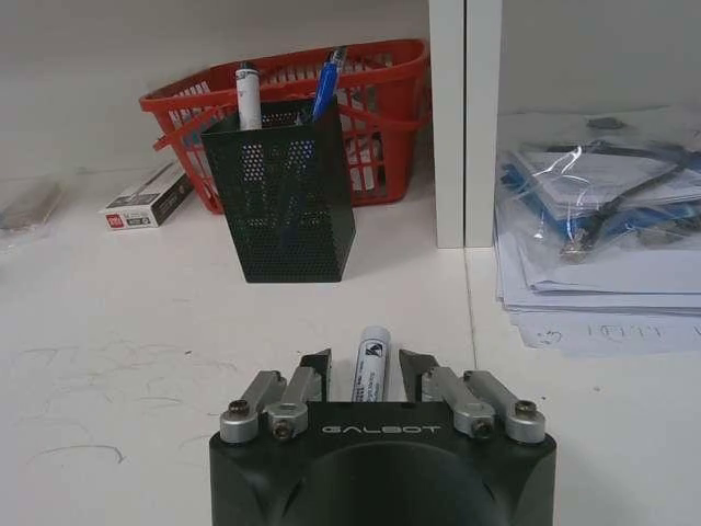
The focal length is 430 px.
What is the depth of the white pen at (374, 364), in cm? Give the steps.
Actual size ≈ 1.5 cm
Edges: (356, 363), (387, 366)
Apparent size = √((387 − 356)² + (366 − 363)²) = 31 px
Depth = focal length × actual size / apparent size = 430 × 1.5 / 31 = 20.8 cm
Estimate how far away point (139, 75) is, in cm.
52.5
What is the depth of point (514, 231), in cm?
29.8
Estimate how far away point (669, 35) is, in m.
0.42
